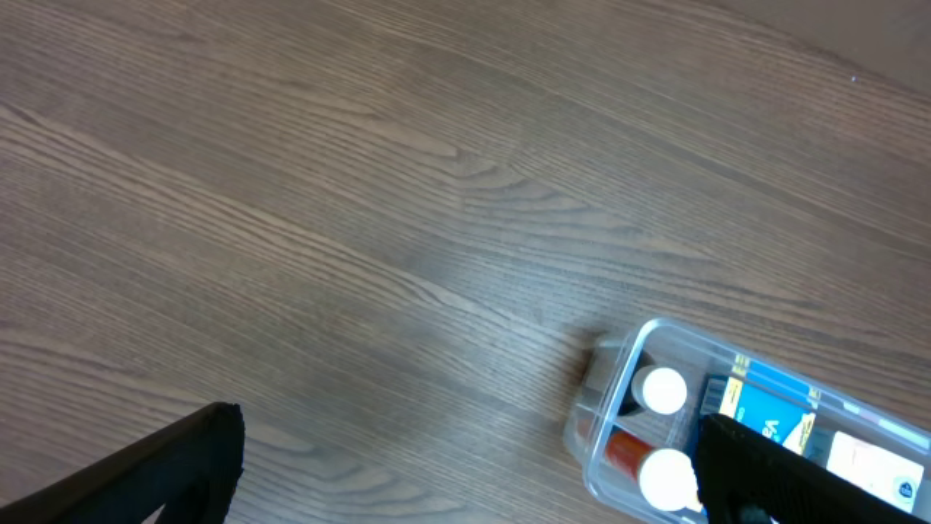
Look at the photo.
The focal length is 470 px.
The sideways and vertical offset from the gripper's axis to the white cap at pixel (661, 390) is 126 mm to the right and 136 mm down.
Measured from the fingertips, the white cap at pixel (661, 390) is 249 mm away.
